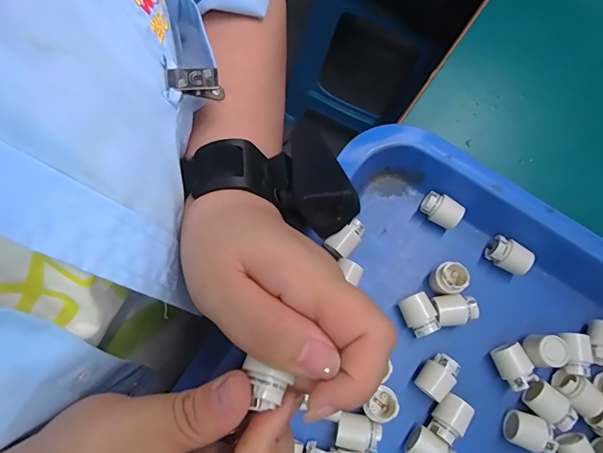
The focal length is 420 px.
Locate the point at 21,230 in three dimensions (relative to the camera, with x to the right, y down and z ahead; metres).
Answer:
(-0.099, 0.001, 0.147)

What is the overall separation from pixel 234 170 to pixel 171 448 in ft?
0.414

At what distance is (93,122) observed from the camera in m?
0.158

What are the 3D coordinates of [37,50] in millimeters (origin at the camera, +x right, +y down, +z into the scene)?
(-89, -59, 140)

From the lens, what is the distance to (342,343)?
15.3 cm

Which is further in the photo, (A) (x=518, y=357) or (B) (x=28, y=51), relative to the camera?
(A) (x=518, y=357)

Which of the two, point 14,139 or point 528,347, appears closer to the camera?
point 14,139

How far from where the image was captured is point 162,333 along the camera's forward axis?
0.278 meters

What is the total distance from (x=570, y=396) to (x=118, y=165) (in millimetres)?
302

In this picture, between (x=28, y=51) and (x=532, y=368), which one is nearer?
(x=28, y=51)

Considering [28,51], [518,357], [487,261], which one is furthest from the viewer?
[487,261]

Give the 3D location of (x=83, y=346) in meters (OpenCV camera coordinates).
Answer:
(-0.096, 0.053, 0.183)

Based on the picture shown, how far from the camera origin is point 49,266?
0.537ft

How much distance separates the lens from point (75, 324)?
0.592 feet

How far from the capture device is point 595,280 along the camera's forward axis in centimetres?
29.1

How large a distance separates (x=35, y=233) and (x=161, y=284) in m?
0.060

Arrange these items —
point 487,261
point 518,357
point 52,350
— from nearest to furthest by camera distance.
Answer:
point 52,350 → point 518,357 → point 487,261

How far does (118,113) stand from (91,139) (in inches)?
0.61

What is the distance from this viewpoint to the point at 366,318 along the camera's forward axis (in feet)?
0.487

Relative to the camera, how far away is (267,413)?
6.29 inches

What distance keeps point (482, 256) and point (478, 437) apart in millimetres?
124

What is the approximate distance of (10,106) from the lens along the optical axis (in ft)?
0.463

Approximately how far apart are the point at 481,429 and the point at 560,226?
0.148m
